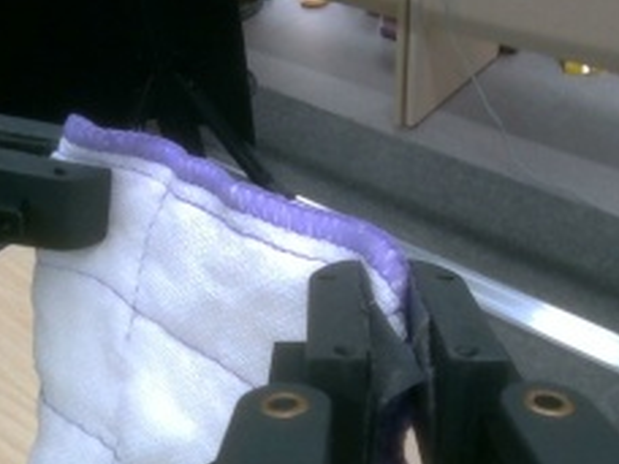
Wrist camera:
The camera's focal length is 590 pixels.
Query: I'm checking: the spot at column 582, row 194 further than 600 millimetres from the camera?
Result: Yes.
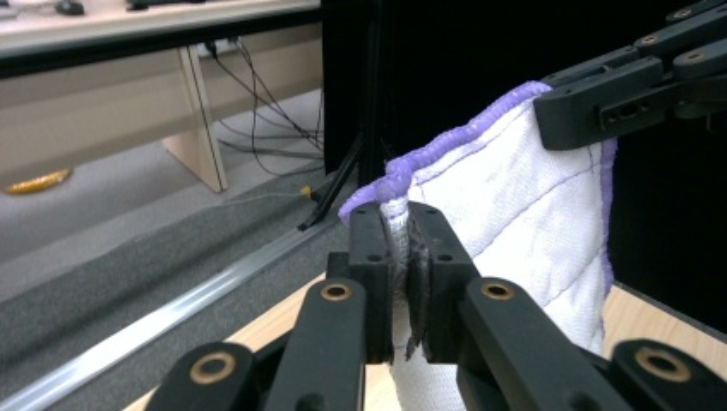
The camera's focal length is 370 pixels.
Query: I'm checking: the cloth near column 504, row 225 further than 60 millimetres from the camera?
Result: Yes.
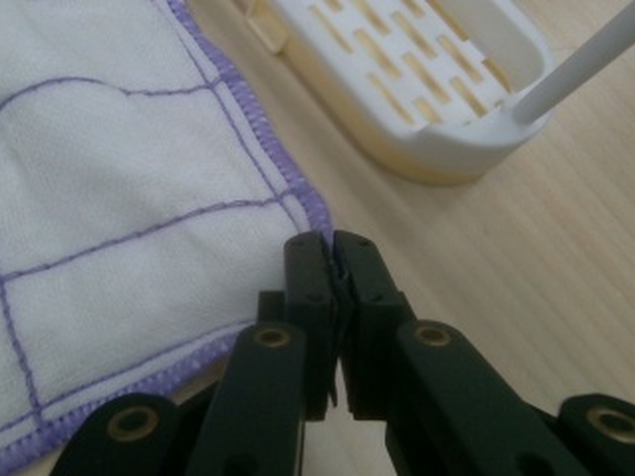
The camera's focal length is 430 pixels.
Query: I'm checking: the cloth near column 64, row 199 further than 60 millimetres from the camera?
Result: Yes.
